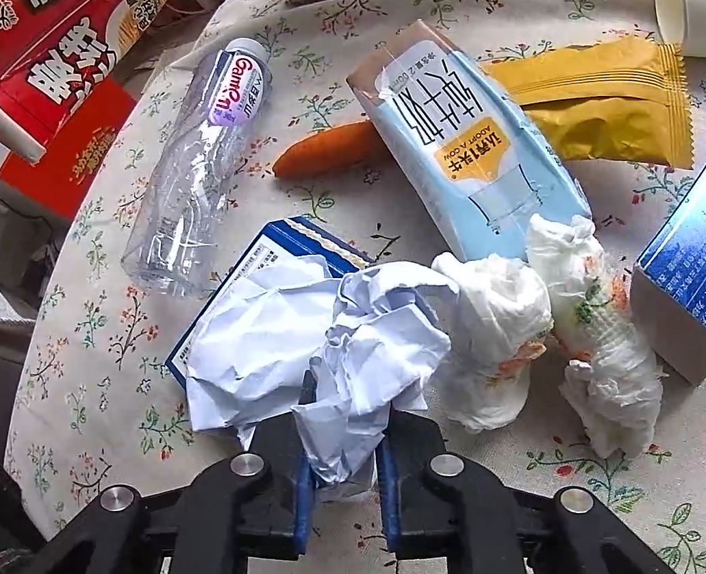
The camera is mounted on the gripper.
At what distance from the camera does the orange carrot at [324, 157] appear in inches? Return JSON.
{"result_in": 8.4}
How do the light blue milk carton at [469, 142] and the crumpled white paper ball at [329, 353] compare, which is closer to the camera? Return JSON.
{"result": "crumpled white paper ball"}
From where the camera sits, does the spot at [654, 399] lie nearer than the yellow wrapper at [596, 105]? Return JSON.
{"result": true}
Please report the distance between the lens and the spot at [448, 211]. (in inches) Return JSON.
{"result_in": 5.9}
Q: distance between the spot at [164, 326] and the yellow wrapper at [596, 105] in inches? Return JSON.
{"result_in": 9.8}
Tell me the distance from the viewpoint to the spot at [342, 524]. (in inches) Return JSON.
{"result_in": 6.2}
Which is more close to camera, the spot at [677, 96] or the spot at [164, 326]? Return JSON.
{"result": "spot at [677, 96]"}
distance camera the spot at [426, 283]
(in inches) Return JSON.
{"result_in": 4.0}
